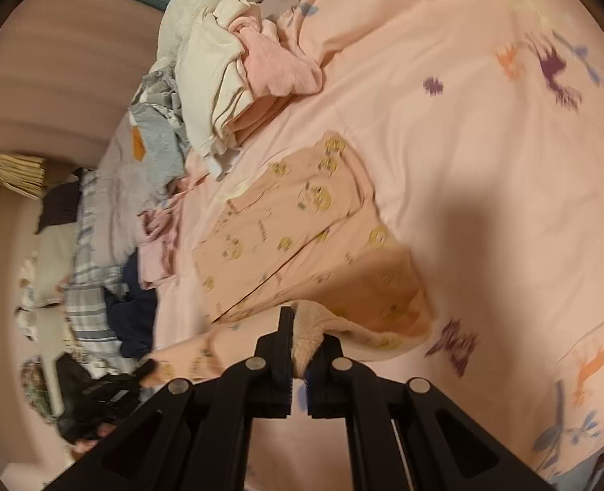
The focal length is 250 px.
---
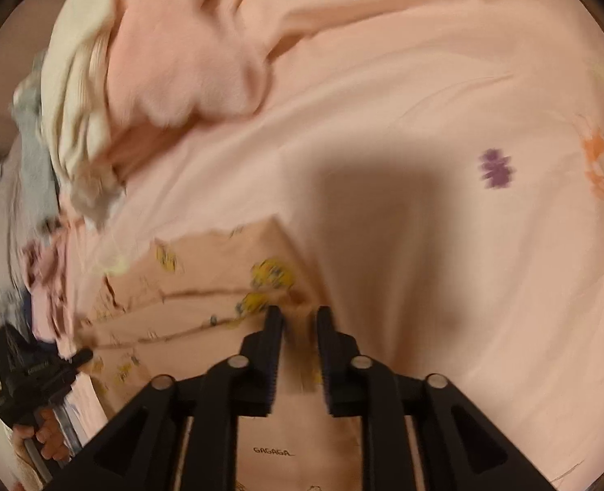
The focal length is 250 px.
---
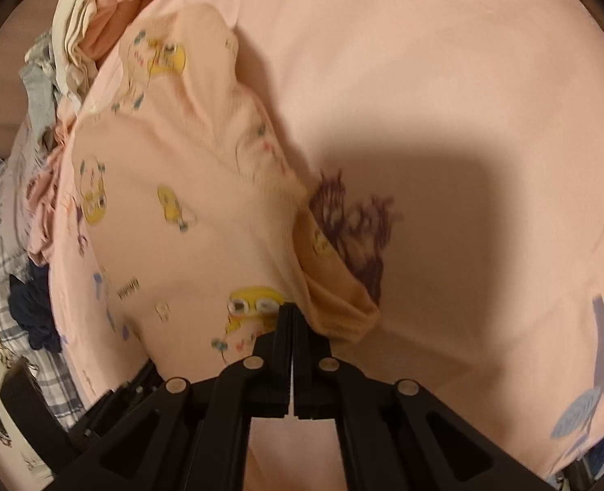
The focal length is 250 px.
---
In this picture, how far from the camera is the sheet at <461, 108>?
0.079 m.
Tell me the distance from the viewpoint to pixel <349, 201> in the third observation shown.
0.101 m.
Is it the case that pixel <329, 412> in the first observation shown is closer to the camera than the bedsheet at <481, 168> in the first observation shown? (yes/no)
Yes.
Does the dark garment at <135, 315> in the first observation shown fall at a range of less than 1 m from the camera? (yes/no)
Yes.
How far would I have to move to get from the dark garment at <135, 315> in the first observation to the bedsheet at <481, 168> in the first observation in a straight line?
0.764 m.
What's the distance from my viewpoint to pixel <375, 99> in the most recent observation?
0.094 m.
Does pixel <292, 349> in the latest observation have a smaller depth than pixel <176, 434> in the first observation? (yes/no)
No.
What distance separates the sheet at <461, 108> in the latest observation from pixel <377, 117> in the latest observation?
0.039 m.
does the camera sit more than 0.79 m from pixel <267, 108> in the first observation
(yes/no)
No.
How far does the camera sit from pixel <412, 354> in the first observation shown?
0.222 m.
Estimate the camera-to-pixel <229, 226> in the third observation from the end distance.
0.408 m.
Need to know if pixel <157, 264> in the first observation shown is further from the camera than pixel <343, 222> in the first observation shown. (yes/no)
Yes.
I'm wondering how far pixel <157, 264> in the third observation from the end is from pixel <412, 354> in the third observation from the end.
0.555 m.
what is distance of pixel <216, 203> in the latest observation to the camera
0.115 m.
